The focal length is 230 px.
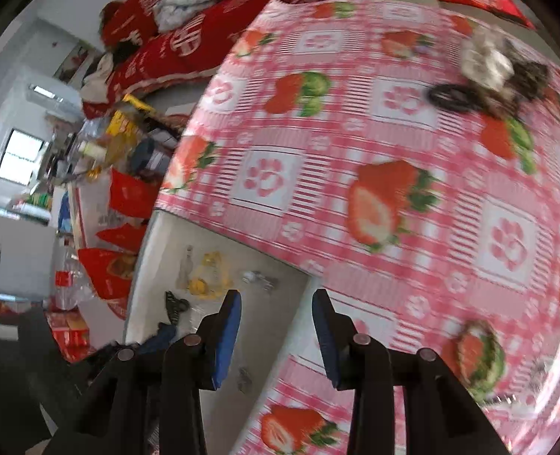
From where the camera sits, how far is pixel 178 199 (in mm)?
278

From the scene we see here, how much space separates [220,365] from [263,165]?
206mm

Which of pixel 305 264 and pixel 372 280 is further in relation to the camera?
pixel 305 264

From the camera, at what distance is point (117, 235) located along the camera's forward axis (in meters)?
0.387

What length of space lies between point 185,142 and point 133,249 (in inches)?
12.31

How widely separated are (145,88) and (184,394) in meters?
1.927

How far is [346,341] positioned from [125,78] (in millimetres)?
2070

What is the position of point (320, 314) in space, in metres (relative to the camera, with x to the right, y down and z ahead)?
(0.019, 0.040, 0.099)

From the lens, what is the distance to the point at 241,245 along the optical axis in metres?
0.218

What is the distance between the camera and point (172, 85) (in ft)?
4.376

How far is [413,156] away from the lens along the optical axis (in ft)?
0.573

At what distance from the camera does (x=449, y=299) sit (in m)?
0.139

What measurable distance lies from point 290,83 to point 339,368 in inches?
11.74

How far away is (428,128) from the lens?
0.564 ft

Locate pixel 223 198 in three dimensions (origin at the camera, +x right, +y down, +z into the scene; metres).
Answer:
(-0.064, -0.033, 0.253)

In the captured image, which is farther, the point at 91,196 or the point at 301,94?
the point at 91,196

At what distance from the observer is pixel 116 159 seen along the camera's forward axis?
20.39 inches

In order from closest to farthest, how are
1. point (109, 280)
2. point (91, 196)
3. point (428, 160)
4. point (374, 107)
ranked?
1. point (428, 160)
2. point (374, 107)
3. point (109, 280)
4. point (91, 196)

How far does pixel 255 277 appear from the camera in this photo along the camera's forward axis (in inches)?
8.15

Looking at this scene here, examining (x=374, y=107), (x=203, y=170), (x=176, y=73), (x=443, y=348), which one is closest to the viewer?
(x=443, y=348)

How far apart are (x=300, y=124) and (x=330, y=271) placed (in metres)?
0.157

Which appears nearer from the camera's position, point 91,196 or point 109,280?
point 109,280

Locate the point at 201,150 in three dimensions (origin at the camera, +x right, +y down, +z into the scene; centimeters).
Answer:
(-10.4, -10.4, 28.3)
